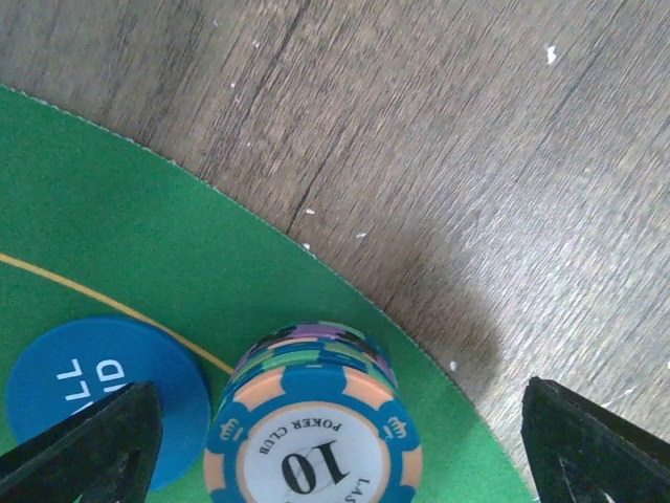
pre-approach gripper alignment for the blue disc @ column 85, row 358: Left: 6.1 cm, up: 0.9 cm.
